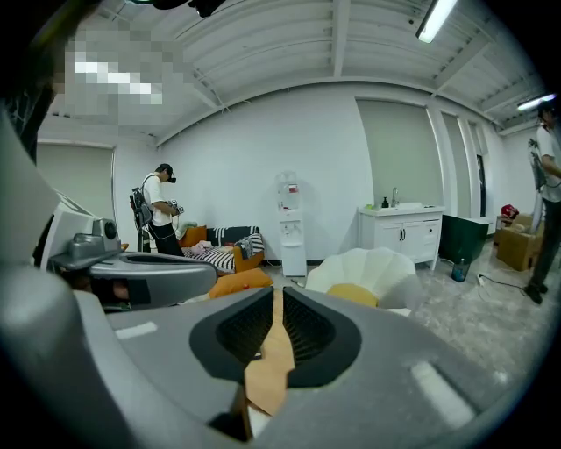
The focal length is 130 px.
Which is closer: the spot at (210, 280), the spot at (198, 112)? Answer: the spot at (210, 280)
Tell me how far into the scene the spot at (266, 213) sits, measured from the camera. Answer: Its depth is about 1.90 m.
Report the point-to-point distance between the spot at (341, 218) and the spot at (207, 193). Answer: Around 2.15 m, point to point.
what is distance of the spot at (341, 218) to the camera Answer: Approximately 1.65 m.
Work out how far the spot at (207, 193) is from the camera's viewpoint. Answer: Approximately 2.11 m.
Range to the spot at (330, 167)? Answer: I'd say 1.59 m.
